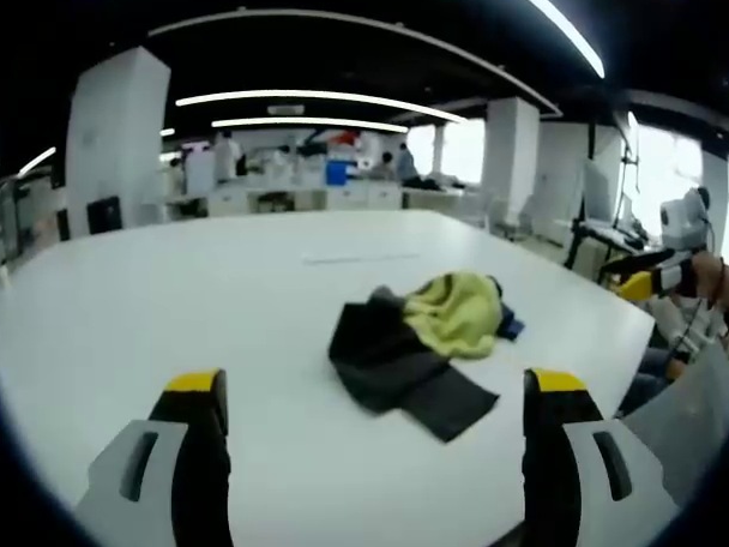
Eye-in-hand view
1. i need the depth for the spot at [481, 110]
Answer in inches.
The depth is 155.0 in.
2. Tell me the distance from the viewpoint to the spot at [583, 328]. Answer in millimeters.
Around 337 mm.
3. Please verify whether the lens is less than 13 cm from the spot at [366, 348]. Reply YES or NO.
NO
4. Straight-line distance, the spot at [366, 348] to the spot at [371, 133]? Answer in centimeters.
They're about 640.6 cm apart.
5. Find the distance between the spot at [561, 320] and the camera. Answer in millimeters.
It's about 366 mm away.
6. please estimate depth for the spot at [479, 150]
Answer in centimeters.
That's 425.1 cm.
